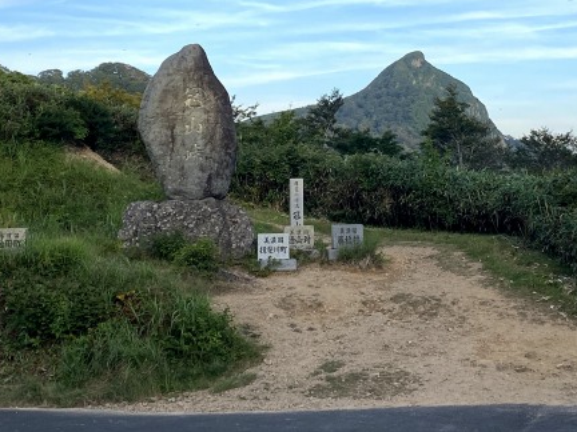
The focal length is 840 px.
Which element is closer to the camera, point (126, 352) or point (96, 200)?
point (126, 352)

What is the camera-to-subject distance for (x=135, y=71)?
60.6m

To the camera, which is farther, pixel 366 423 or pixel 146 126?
pixel 146 126

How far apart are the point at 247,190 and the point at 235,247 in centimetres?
719

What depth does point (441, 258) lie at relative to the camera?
14.3 m

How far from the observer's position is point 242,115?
84.7ft

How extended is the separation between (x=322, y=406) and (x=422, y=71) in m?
67.6

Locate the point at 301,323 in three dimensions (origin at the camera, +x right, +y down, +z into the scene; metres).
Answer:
(0.16, 1.34, 10.64)

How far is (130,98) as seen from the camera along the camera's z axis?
29.0 meters

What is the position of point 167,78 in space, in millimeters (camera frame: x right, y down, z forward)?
(-1982, -2266, 13705)

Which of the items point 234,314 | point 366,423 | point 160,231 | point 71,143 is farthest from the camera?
point 71,143

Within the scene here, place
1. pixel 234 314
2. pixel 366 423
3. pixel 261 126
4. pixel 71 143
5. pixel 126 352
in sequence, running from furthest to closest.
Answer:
pixel 261 126, pixel 71 143, pixel 234 314, pixel 126 352, pixel 366 423

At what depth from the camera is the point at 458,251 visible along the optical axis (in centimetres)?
1473

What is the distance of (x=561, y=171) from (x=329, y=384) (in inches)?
335

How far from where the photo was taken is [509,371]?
8.80 m

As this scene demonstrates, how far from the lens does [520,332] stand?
33.3 feet

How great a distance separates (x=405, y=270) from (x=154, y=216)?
404cm

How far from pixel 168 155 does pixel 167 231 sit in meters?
1.36

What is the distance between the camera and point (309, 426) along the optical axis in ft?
23.0

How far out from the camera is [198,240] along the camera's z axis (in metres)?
12.6

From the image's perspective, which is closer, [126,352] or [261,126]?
[126,352]

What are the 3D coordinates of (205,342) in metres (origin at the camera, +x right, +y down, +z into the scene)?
(-0.90, 1.35, 9.15)

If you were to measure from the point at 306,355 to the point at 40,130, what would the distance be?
10.4 metres
